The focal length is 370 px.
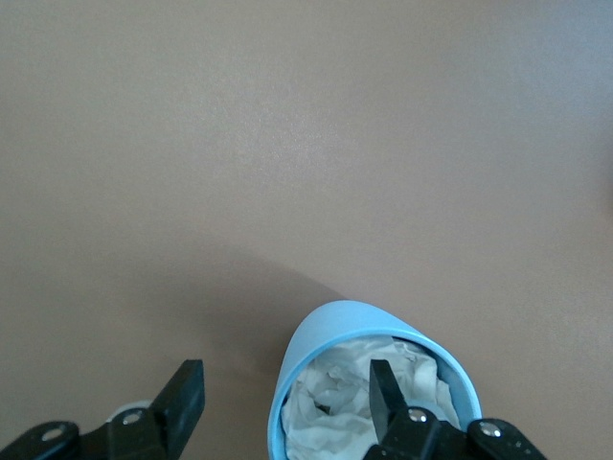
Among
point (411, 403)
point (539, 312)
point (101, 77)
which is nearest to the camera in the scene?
point (411, 403)

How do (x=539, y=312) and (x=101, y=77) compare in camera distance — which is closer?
(x=101, y=77)

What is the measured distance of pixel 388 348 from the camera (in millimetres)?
162

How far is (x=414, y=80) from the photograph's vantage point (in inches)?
9.18

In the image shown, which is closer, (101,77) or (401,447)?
(401,447)

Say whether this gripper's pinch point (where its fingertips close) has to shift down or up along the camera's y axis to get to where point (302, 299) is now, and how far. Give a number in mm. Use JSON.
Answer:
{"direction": "up", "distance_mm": 21}

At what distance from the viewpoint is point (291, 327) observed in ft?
0.77

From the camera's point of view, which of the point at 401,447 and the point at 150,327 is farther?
the point at 150,327

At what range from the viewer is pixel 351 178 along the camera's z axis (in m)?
0.23

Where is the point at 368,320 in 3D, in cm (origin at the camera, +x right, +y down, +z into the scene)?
(2.7, 3.9, 16.9)

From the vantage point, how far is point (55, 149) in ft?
0.73

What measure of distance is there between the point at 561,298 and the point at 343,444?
7.28 inches

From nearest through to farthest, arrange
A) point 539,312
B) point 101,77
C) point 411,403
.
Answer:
1. point 411,403
2. point 101,77
3. point 539,312

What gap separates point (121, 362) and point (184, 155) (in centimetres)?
13.5

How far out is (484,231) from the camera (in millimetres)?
240

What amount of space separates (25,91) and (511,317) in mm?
336

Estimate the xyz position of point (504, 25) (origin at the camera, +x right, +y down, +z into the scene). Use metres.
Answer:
(0.124, -0.133, 0.235)

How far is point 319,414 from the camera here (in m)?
0.16

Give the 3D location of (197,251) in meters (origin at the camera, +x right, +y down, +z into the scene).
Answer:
(-0.069, 0.011, 0.230)

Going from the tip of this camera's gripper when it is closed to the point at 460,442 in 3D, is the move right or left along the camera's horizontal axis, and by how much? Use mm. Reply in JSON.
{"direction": "right", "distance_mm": 53}

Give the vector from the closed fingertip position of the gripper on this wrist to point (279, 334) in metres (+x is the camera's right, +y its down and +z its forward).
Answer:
(-0.009, 0.002, 0.071)

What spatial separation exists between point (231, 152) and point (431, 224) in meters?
0.13

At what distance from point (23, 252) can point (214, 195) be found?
121 millimetres

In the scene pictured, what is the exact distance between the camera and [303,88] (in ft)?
0.75

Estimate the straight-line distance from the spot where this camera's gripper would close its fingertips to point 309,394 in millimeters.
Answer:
13

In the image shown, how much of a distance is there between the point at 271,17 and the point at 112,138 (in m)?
0.12

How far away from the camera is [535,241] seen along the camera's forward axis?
242 mm
